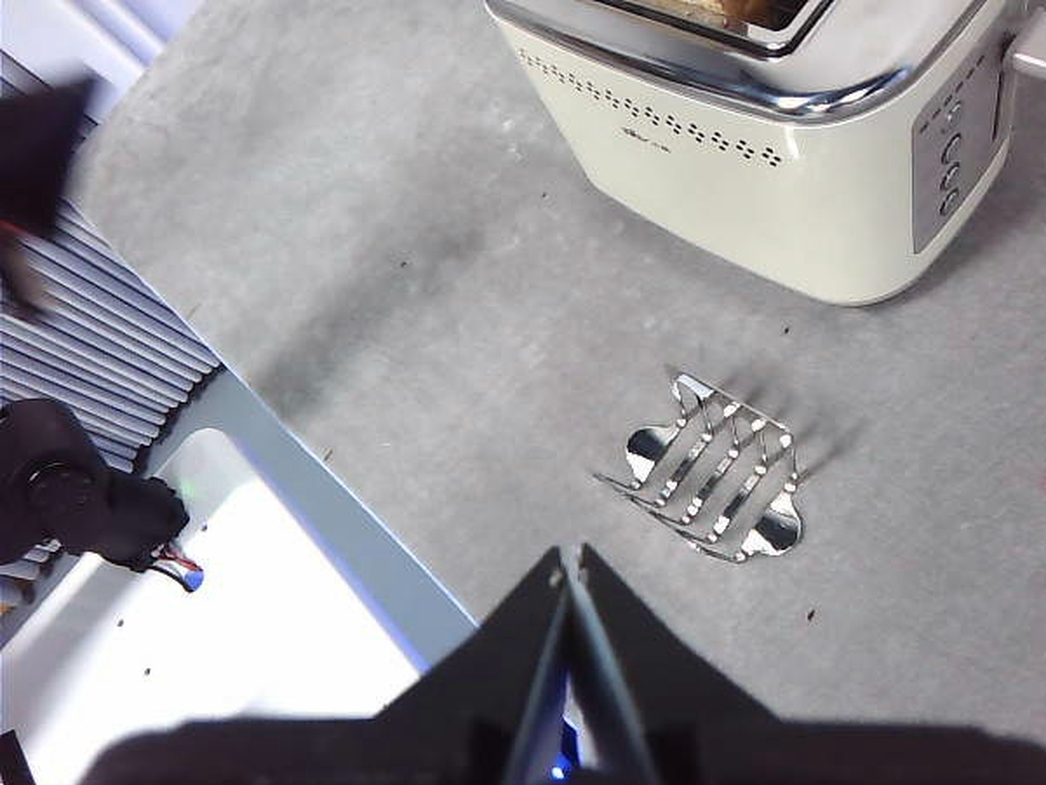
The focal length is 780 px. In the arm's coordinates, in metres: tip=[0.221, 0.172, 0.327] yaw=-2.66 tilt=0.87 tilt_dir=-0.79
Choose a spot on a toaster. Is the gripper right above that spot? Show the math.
Toaster: pixel (784, 141)
Going straight down, the gripper lands at: (774, 738)
Offset right in the image ≈ 0.042 m
Offset up in the image ≈ 0.214 m
Image right, in the arm's axes = (cos(yaw), sin(yaw)) = (cos(-2.66), sin(-2.66)) = (-0.886, -0.463)
Image up, in the arm's axes = (-sin(yaw), cos(yaw)) = (0.463, -0.886)
Move = offset right × image right + offset up × image up = 0.042 × (-0.886, -0.463) + 0.214 × (0.463, -0.886) = (0.062, -0.209) m
New position = tip + move = (0.221, 0.172) + (0.062, -0.209) = (0.283, -0.037) m
Distance to move = √(0.062² + (-0.209)²) = 0.218 m
Lined up (within 0.02 m)? 0.218 ≥ 0.02, so no
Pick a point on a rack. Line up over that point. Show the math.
Rack: pixel (714, 472)
Going straight down, the gripper lands at: (774, 738)
Offset right in the image ≈ -0.018 m
Offset up in the image ≈ 0.140 m
Image right, in the arm's axes = (cos(yaw), sin(yaw)) = (cos(-2.66), sin(-2.66)) = (-0.886, -0.463)
Image up, in the arm's axes = (-sin(yaw), cos(yaw)) = (0.463, -0.886)
Move = offset right × image right + offset up × image up = -0.018 × (-0.886, -0.463) + 0.140 × (0.463, -0.886) = (0.081, -0.116) m
New position = tip + move = (0.221, 0.172) + (0.081, -0.116) = (0.302, 0.056) m
Distance to move = √(0.081² + (-0.116)²) = 0.141 m
Lined up to begin with (within 0.02 m)? 0.141 ≥ 0.02, so no
